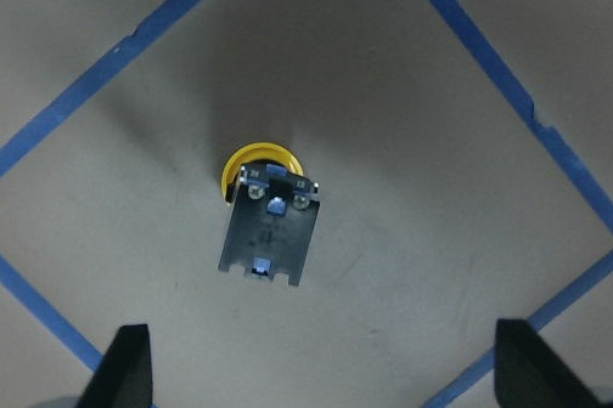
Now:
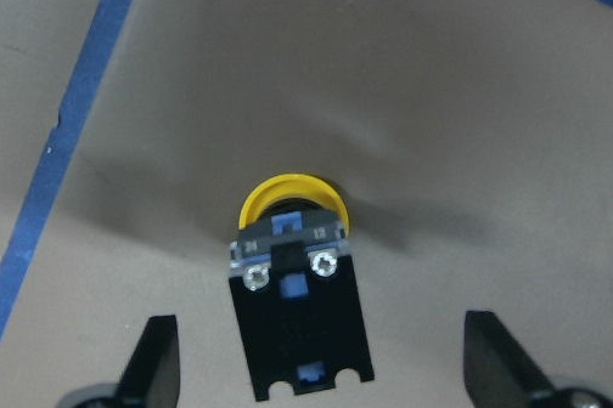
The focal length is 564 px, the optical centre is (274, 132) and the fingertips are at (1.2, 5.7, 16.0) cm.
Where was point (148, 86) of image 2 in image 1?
[210, 39]
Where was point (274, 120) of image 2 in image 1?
[283, 104]
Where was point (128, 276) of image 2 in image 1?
[126, 167]
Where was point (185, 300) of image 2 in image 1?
[159, 203]
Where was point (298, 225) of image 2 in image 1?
[284, 175]
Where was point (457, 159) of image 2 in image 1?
[392, 186]
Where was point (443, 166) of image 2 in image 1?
[380, 187]
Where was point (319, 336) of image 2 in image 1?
[278, 245]
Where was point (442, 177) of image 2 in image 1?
[376, 194]
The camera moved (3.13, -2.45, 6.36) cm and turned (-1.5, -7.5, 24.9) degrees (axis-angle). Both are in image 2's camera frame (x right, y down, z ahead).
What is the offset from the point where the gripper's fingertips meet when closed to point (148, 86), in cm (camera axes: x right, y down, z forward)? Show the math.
In image 1: (210, 39)
Lens distortion: small
Without the rotation = (210, 39) rotated by (1.5, 7.5, -24.9) degrees = (246, 45)
Parallax in x = 246 - 148 = 98 px
Pixels from centre = 246 - 274 = -28 px
Depth = (focal length * move right - pixels from centre * move ahead) / parallax = (564 * 3.13 - (-28) * 6.36) / 98 = (1765.32 - (-178.08)) / 98 = 1943.4 / 98 = 19.8 cm
Right of the camera = (x - centre x) * depth / focal length = (148 - 274) * 19.8 / 564 = -4.4 cm
Down from the camera = (y - centre y) * depth / focal length = (86 - 132) * 19.8 / 564 = -1.6 cm
Offset = (right, down, depth) - fingertips = (-4.4, -1.6, 19.8) - (1.2, 5.7, 16.0) = (-5.6, -7.3, 3.8) cm
Would closing now pinch that exact spot? no
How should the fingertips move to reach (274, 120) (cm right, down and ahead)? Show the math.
In image 1: (283, 104)
Lens distortion: small
Without the rotation = (283, 104) rotated by (1.5, 7.5, -24.9) degrees = (339, 72)
Parallax in x = 339 - 274 = 65 px
Pixels from centre = 339 - 274 = 65 px
Depth = (focal length * move right - pixels from centre * move ahead) / parallax = (564 * 3.13 - 65 * 6.36) / 65 = (1765.32 - 413.4) / 65 = 1351.92 / 65 = 20.8 cm
Right of the camera = (x - centre x) * depth / focal length = (274 - 274) * 20.8 / 564 = 0.0 cm
Down from the camera = (y - centre y) * depth / focal length = (120 - 132) * 20.8 / 564 = -0.4 cm
Offset = (right, down, depth) - fingertips = (0.0, -0.4, 20.8) - (1.2, 5.7, 16.0) = (-1.2, -6.1, 4.8) cm
Would closing now pinch that exact spot? no
